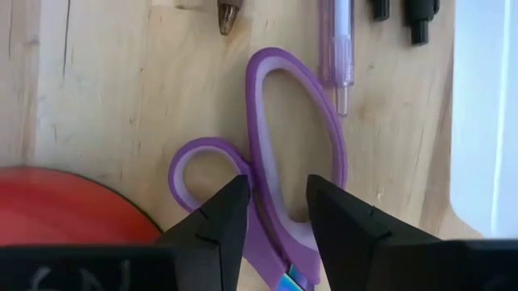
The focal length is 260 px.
**Question:** Which side of the fingers is the purple-handled scissors located at (261, 162) on, and how far over?
**Answer:** Left by 0.010 m.

**Question:** To have my jaws aim straight at the purple-handled scissors located at (261, 162), which way in my camera view: up or down?
**Answer:** Up.

